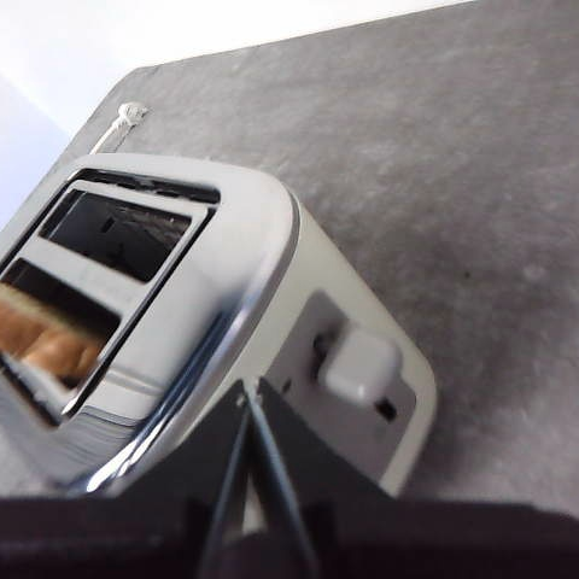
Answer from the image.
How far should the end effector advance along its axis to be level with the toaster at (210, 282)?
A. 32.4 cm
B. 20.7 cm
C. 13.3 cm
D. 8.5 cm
D

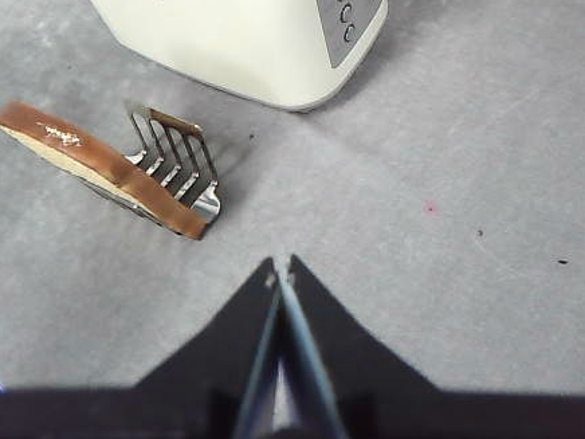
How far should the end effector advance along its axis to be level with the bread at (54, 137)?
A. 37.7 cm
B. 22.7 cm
B

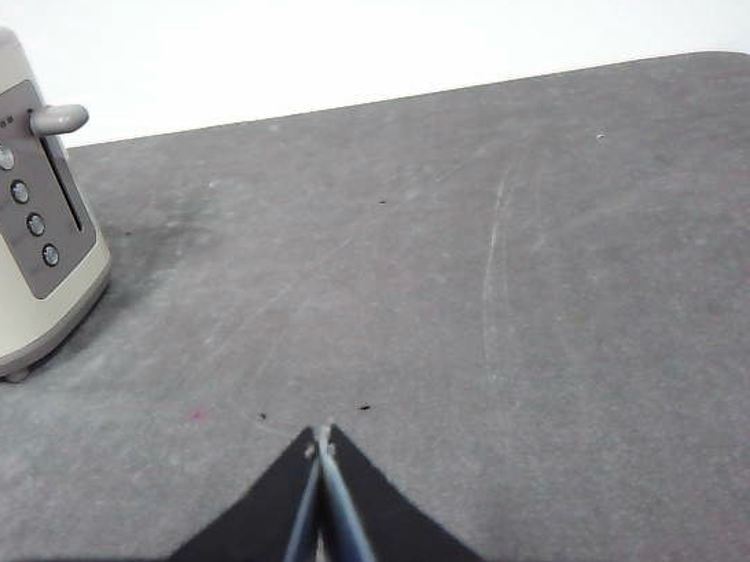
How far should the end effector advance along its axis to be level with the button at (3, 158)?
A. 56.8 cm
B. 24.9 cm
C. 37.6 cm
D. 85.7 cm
B

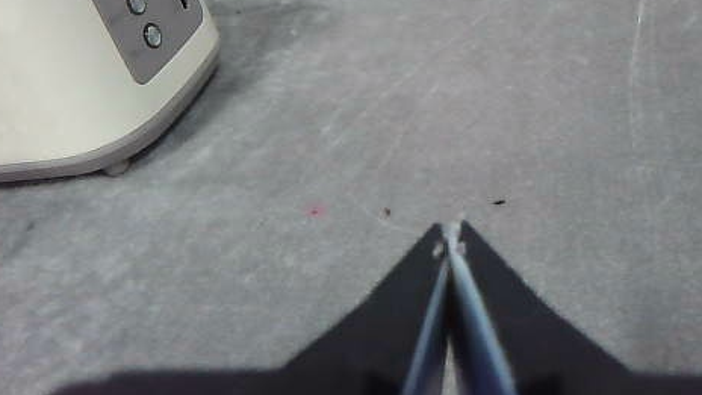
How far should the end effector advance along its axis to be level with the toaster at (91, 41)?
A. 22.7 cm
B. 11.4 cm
A

